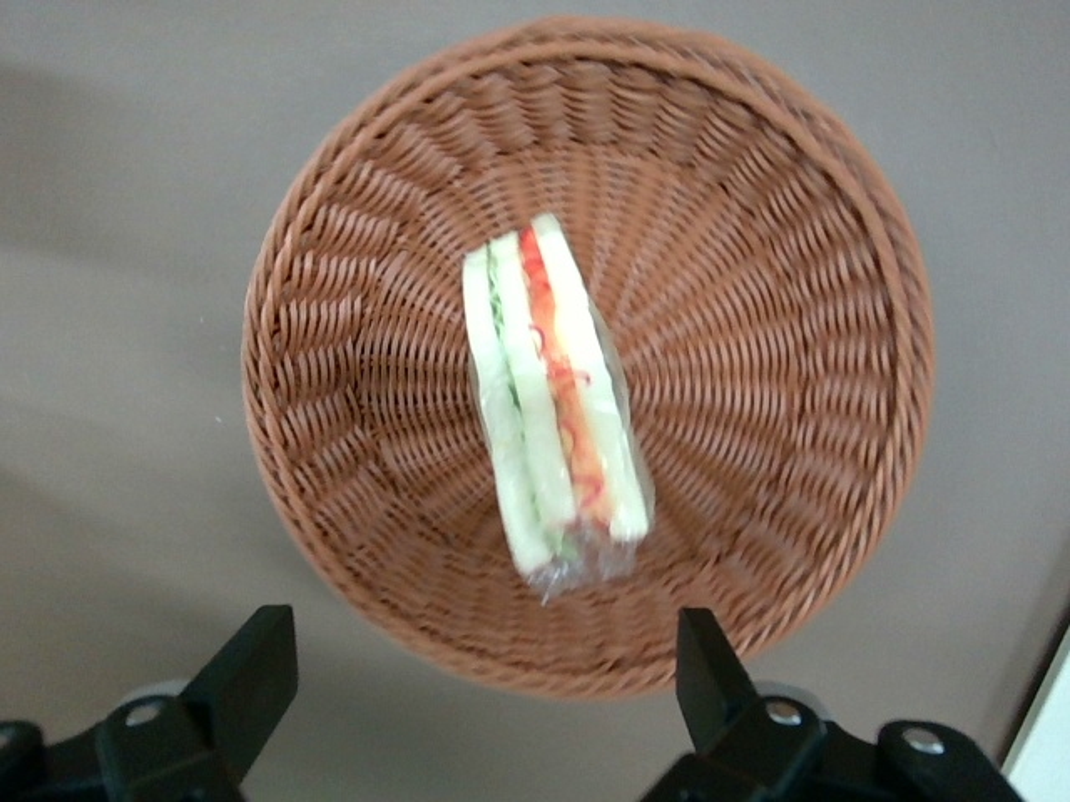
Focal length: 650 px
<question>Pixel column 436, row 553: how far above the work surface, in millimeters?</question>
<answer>18</answer>
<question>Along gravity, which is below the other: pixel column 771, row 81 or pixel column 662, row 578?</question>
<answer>pixel column 662, row 578</answer>
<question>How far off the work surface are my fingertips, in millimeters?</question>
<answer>178</answer>
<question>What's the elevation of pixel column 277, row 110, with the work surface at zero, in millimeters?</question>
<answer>0</answer>
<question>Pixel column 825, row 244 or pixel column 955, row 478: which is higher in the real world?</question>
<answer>pixel column 825, row 244</answer>
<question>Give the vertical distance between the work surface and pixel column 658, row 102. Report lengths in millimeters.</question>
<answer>39</answer>
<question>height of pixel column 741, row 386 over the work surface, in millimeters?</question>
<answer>15</answer>
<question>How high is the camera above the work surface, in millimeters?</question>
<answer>327</answer>
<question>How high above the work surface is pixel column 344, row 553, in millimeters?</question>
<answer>46</answer>
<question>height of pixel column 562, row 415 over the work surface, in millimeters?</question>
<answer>102</answer>
